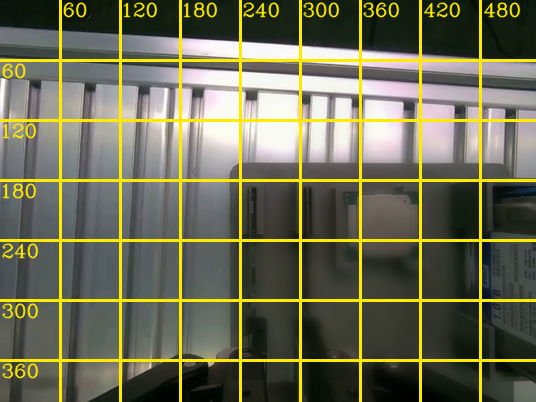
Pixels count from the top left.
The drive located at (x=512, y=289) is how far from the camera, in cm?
about 19.0 cm
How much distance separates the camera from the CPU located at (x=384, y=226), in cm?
about 22.4 cm
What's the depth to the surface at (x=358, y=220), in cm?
about 22.4 cm
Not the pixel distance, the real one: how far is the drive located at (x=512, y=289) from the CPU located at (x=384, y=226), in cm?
about 8.0 cm
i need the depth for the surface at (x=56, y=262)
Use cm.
about 23.8 cm
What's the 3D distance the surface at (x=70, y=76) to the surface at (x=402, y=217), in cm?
about 25.9 cm
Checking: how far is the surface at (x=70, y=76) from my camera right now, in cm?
about 24.1 cm
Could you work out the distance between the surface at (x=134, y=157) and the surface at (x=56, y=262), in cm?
about 9.6 cm
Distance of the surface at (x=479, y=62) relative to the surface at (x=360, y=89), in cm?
about 9.6 cm
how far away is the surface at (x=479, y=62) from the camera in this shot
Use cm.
about 25.1 cm
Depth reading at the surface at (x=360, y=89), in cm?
about 24.8 cm
